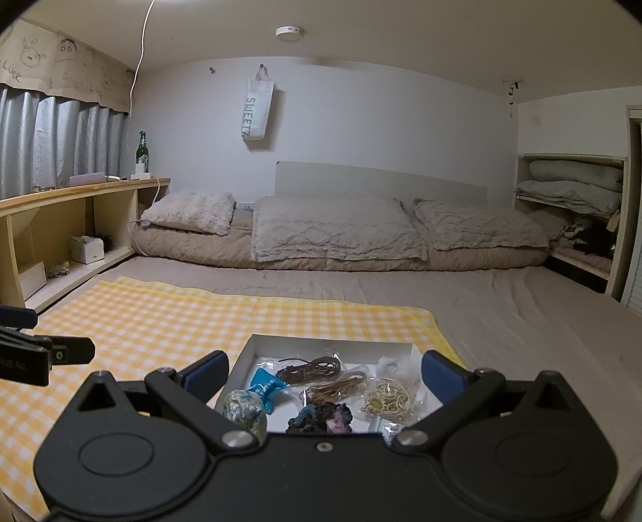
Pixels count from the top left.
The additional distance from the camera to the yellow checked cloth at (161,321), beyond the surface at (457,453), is 58.1 centimetres.
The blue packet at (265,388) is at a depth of 42.6 centimetres.
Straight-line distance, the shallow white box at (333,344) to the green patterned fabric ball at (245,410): 25.8 centimetres.
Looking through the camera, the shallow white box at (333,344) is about 54.5 centimetres away.
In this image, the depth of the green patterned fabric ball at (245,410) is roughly 31.1 centimetres.
